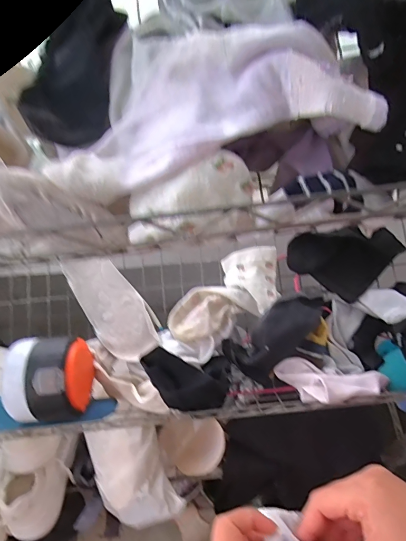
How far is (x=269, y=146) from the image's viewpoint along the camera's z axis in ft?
1.10

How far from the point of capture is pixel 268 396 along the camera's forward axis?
55.5 cm

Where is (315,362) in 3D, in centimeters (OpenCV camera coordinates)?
(16.1, 13.1, 54.9)

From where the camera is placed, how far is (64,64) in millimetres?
313

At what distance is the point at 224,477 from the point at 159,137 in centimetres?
69.4

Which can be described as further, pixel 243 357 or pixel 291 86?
pixel 243 357

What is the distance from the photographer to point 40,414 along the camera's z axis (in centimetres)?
49.0

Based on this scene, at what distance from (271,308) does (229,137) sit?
324mm

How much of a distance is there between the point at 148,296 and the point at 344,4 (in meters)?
0.44

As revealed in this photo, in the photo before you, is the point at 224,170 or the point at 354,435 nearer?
the point at 224,170

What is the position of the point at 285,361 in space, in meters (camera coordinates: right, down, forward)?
(0.118, 0.130, 0.550)

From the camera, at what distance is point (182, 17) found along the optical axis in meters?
0.31

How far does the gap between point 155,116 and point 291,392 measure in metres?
0.42

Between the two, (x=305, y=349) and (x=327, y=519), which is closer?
(x=327, y=519)

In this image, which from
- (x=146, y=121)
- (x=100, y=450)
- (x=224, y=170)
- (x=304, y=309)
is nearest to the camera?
(x=224, y=170)

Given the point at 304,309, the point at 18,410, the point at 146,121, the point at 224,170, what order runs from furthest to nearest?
the point at 304,309, the point at 18,410, the point at 146,121, the point at 224,170

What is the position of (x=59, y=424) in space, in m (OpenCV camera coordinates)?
(-0.187, 0.200, 0.501)

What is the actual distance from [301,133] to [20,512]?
72.1 centimetres

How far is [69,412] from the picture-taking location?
49.5 centimetres

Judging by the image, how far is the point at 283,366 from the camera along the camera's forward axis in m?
0.55

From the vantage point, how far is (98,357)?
1.883ft

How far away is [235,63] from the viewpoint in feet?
0.91

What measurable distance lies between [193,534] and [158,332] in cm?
68.7
